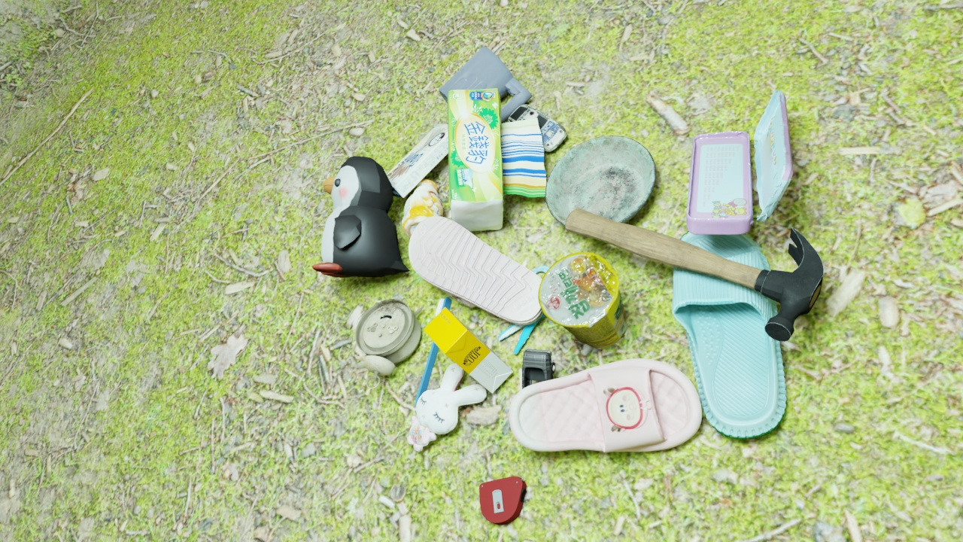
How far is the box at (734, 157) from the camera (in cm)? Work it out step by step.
Edge pixels: (780, 91), (690, 232)
Physical span parallel to the image plane ≈ 20.2 cm
Span in the image = √((780 − 690)² + (232 − 91)²) = 167 px
Focal length ≈ 690 px
Distance = focal length × physical span ÷ span in the image = 690 × 20.2 ÷ 167 = 83.5 cm
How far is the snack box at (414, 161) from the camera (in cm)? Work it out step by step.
Edge pixels: (448, 132), (393, 188)
Physical span parallel to the image plane ≈ 12.9 cm
Span in the image = √((448 − 393)² + (188 − 132)²) = 78 px
Distance = focal length × physical span ÷ span in the image = 690 × 12.9 ÷ 78 = 114.1 cm
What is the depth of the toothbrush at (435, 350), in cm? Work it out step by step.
Edge pixels: (441, 299), (415, 405)
Physical span parallel to the image plane ≈ 15.6 cm
Span in the image = √((441 − 415)² + (405 − 299)²) = 109 px
Distance = focal length × physical span ÷ span in the image = 690 × 15.6 ÷ 109 = 98.8 cm
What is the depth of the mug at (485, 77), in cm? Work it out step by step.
Edge pixels: (461, 67), (509, 116)
Physical span parallel to the image plane ≈ 11.3 cm
Span in the image = √((509 − 461)² + (116 − 67)²) = 69 px
Distance = focal length × physical span ÷ span in the image = 690 × 11.3 ÷ 69 = 113.0 cm
